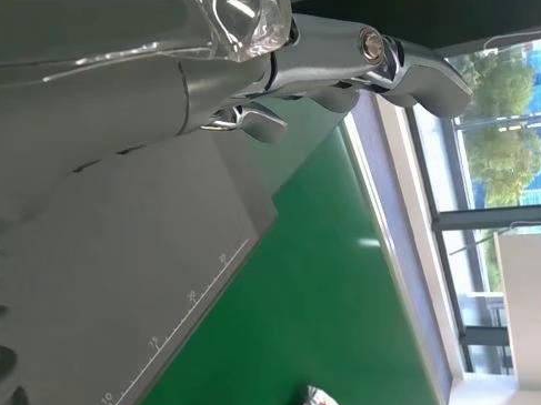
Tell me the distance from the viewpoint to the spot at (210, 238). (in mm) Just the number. 420
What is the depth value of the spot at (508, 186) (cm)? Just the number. 269.0
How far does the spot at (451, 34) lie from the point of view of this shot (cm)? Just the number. 29.3
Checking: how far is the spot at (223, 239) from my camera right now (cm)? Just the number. 43.6
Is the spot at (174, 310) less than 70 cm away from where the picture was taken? Yep.
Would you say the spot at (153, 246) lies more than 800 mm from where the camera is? Nope.
